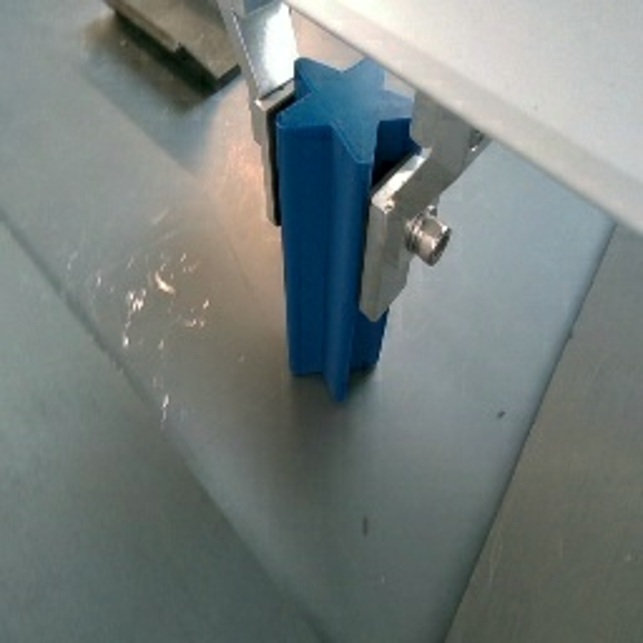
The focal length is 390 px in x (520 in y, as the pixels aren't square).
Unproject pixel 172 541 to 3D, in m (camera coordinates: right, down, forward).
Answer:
(-0.048, 0.056, 0.132)

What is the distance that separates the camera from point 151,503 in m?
0.138

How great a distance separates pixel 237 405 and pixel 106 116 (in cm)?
18.7

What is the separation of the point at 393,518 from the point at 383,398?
41mm

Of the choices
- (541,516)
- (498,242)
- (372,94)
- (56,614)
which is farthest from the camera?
(498,242)

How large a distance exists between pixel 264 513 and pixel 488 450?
0.102 meters

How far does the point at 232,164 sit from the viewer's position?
0.247 m

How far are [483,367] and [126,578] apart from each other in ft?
0.544

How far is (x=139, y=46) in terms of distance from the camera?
29.6 centimetres

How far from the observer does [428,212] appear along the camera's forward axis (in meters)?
0.114

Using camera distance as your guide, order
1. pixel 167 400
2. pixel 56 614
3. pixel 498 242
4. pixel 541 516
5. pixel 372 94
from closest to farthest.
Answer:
pixel 56 614 < pixel 372 94 < pixel 541 516 < pixel 167 400 < pixel 498 242

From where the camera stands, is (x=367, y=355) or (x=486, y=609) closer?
(x=486, y=609)

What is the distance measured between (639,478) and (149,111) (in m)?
0.299

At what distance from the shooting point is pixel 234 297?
0.677 ft

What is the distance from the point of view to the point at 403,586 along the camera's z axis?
15.4 cm

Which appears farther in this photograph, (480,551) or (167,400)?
(167,400)

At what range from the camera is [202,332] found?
19.7cm

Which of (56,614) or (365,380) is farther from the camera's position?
(365,380)

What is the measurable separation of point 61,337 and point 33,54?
0.218 meters

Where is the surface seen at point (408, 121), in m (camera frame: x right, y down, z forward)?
(0.028, -0.045, 0.118)

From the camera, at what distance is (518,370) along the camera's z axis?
19.5 cm

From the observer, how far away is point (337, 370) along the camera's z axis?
0.558 ft

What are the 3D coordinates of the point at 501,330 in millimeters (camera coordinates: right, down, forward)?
(98, 4, 204)
